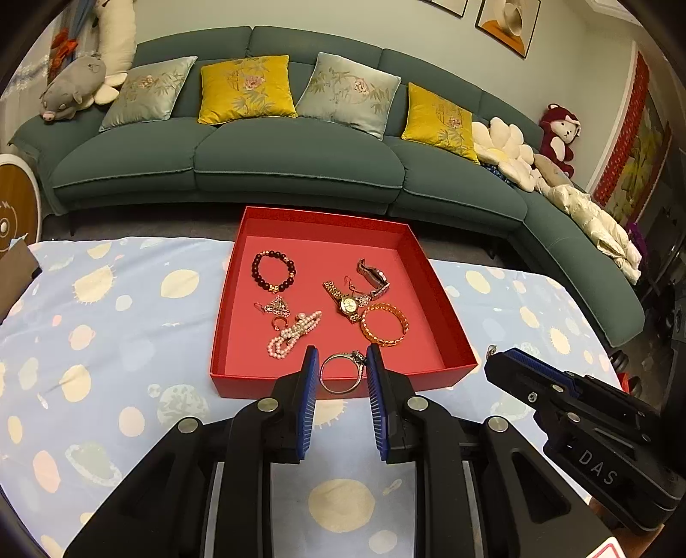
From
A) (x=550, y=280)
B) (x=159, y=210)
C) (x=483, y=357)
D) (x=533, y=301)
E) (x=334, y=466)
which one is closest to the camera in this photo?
(x=334, y=466)

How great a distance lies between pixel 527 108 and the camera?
1.305m

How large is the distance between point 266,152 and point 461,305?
0.704 meters

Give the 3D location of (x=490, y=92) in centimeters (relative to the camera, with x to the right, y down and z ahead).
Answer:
(99.6, -133.3, 123.5)

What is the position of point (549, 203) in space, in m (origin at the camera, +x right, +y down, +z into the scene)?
(1.123, -0.467, 1.086)

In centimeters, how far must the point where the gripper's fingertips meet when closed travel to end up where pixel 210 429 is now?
7.5

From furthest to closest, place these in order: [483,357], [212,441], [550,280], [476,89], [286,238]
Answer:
[476,89] > [550,280] > [286,238] > [483,357] > [212,441]

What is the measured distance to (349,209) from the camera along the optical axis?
950mm

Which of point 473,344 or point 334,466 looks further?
point 473,344

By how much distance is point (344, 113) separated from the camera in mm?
978

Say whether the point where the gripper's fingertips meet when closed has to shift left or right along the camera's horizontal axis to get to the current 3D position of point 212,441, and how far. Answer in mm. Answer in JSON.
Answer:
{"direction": "left", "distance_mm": 42}

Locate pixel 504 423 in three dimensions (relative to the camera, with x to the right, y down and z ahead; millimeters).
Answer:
(49, 41, 63)

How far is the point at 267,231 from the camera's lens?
360mm

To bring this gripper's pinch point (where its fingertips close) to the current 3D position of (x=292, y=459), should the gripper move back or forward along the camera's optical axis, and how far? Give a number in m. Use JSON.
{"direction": "back", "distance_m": 0.063}

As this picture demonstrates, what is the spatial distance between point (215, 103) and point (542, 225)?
1.510m

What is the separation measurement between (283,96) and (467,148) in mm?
909

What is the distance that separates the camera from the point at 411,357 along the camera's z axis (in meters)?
0.281

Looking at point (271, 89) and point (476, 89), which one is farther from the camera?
point (476, 89)

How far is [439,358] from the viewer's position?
28.8cm

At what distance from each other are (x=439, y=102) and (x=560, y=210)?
2.915 feet

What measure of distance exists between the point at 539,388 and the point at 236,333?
256 mm

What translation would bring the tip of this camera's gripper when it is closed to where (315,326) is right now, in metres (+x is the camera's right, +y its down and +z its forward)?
(-0.030, 0.005, 0.151)

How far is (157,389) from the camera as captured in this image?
0.612 feet

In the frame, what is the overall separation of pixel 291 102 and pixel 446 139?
0.736 meters

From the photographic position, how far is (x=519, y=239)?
1.077 m

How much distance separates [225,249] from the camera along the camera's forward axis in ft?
1.094
